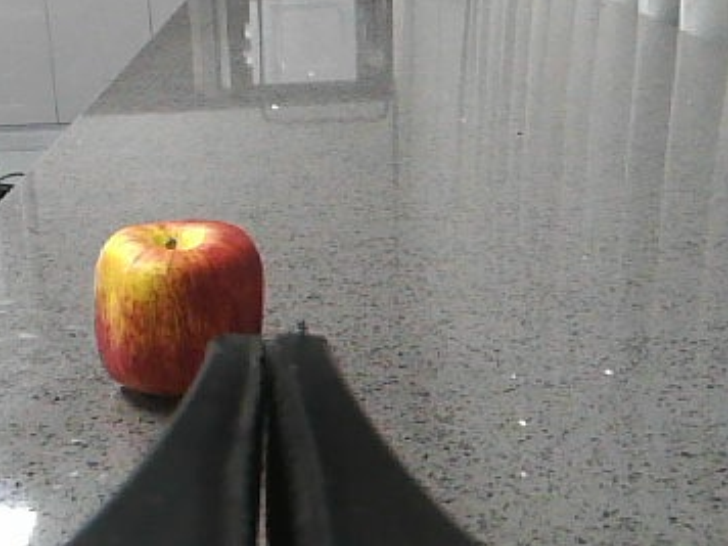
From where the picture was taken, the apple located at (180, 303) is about 39 cm away.
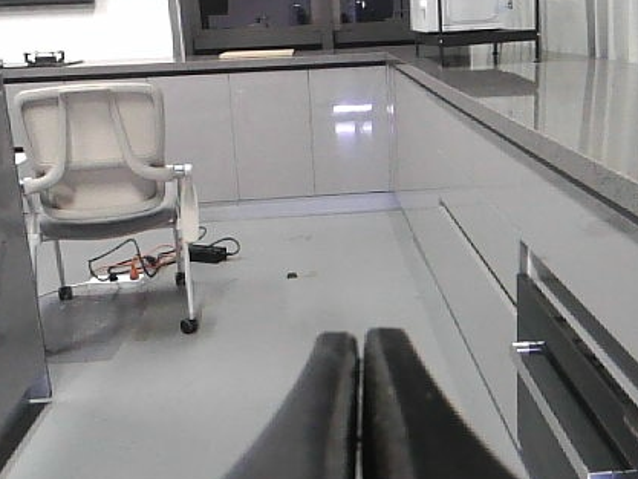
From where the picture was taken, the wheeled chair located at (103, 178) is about 250 cm away.
